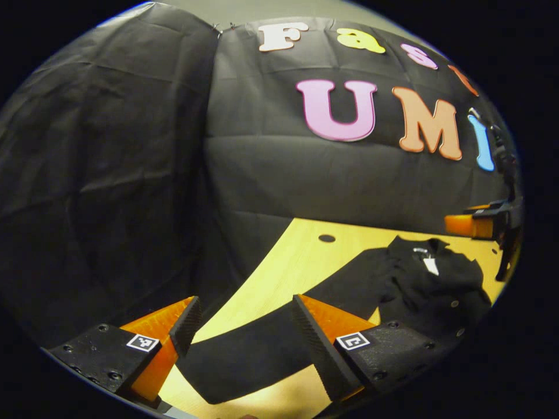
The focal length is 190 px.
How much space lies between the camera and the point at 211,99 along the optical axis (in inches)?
26.24

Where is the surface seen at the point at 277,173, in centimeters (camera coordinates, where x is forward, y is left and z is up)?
(69.1, 0.5, 15.4)

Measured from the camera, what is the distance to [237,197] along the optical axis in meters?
0.749

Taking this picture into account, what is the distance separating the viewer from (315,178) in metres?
0.665

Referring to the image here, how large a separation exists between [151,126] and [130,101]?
11.8 centimetres

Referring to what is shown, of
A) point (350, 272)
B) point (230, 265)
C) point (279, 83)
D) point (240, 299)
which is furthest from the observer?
point (230, 265)

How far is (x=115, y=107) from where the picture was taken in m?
0.245

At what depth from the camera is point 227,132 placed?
694mm

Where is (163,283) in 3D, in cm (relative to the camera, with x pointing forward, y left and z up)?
(45.7, 35.6, -27.3)

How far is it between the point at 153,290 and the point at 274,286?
1.288 feet

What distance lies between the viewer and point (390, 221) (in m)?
0.631

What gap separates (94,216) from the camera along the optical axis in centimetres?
24.6

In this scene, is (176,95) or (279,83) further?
(279,83)

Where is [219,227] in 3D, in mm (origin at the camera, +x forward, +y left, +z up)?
(805, 270, -96)

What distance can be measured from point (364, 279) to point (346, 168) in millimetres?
448

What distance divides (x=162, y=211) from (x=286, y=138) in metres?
0.523

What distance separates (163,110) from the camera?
41.2cm

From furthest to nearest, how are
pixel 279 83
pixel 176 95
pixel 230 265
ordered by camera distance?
pixel 230 265 > pixel 279 83 > pixel 176 95

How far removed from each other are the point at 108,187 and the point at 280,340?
18.90 inches

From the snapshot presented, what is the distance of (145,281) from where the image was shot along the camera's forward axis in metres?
0.384

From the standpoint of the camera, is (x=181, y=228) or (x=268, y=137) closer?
(x=181, y=228)

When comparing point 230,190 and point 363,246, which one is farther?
point 230,190

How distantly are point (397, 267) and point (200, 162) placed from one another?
80.1 cm
